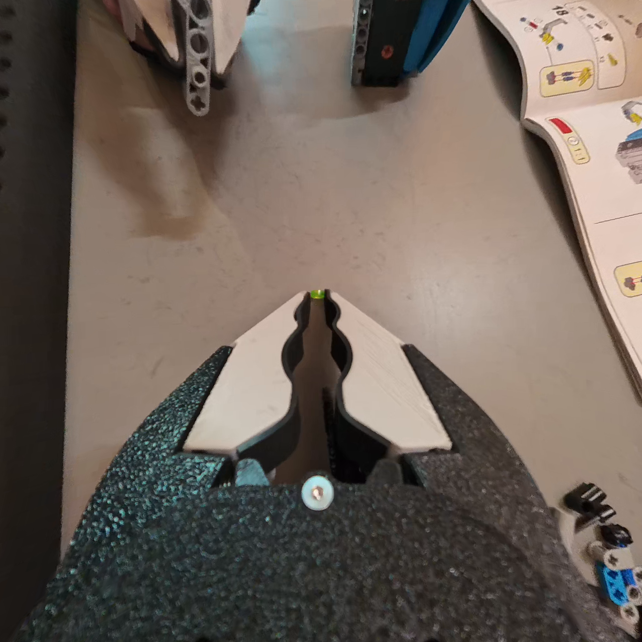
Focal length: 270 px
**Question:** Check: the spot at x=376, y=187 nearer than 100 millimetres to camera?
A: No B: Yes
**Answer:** A

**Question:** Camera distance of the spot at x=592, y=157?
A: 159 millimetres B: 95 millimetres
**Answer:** A

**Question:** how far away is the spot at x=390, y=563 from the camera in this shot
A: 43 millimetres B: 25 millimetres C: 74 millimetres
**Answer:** A

